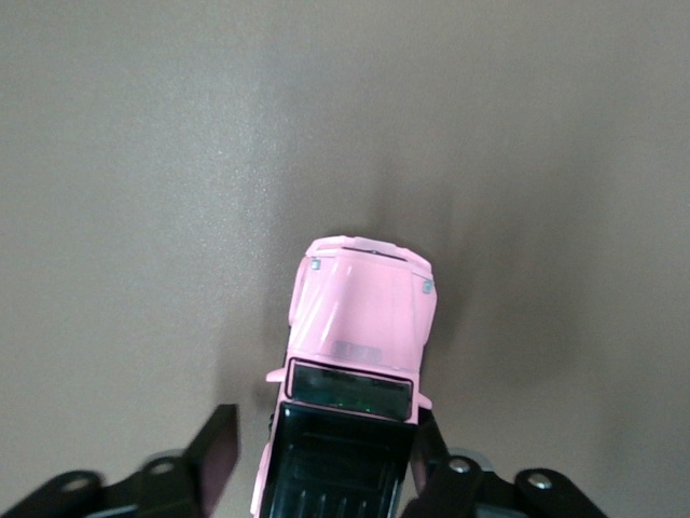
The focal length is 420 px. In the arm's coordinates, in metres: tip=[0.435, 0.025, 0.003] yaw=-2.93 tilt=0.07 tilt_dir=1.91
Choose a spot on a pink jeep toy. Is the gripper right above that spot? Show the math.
Pink jeep toy: pixel (343, 426)
Where the gripper would land: (322, 421)
Offset right in the picture ≈ 0.008 m
Offset up in the picture ≈ 0.019 m
Picture right, in the arm's axes = (cos(yaw), sin(yaw)) = (cos(-2.93), sin(-2.93)) = (-0.978, -0.210)
Picture up, in the arm's axes = (-sin(yaw), cos(yaw)) = (0.210, -0.978)
Move = offset right × picture right + offset up × picture up = 0.008 × (-0.978, -0.210) + 0.019 × (0.210, -0.978) = (-0.004, -0.020) m
Target = tip + move = (0.435, 0.025) + (-0.004, -0.020) = (0.431, 0.005) m
Length of the move = √((-0.004)² + (-0.020)²) = 0.02040 m
Lined up (within 0.02 m)? 0.02040 ≥ 0.02, so no
